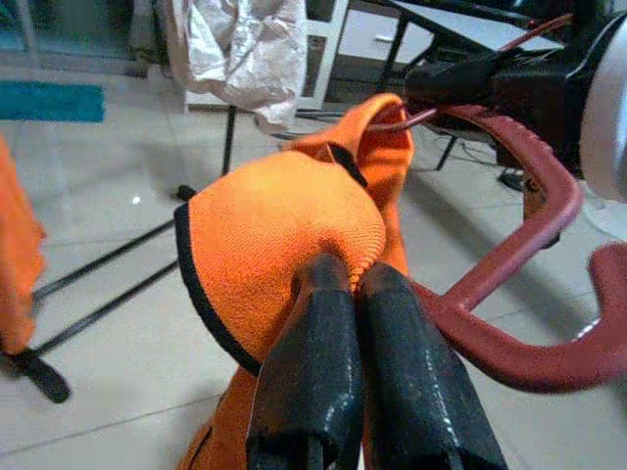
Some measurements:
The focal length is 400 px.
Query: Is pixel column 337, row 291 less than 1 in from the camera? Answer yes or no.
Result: No.
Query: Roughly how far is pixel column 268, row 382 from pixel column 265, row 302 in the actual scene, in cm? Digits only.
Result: 4.6
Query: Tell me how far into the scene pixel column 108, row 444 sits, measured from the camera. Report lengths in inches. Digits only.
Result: 28.6
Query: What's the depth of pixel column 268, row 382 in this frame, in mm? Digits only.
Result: 62
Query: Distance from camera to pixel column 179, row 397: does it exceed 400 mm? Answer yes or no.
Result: Yes.
